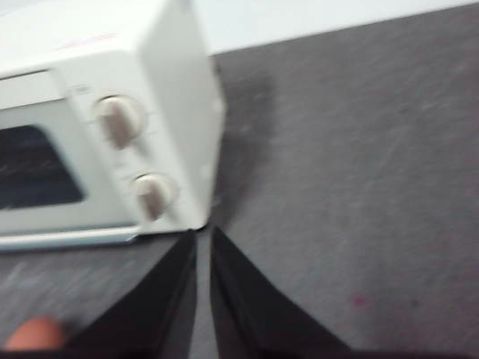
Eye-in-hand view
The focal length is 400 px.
Does pointing the jaws straight at the egg require an upward or a downward shift in the gripper camera image?

down

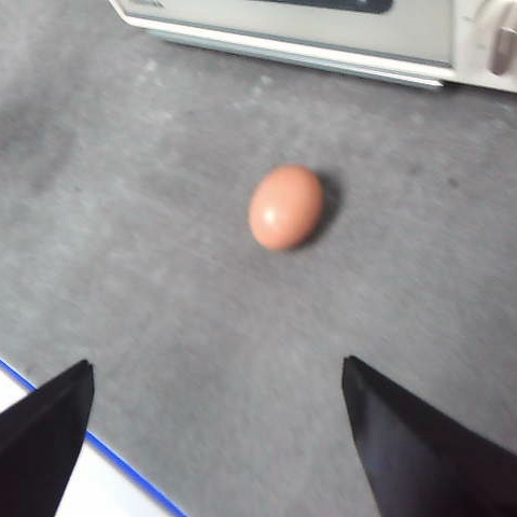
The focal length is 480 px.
Does pointing the jaws straight at the toaster oven @ (317,26) require an upward or a downward shift in the gripper camera image?

up

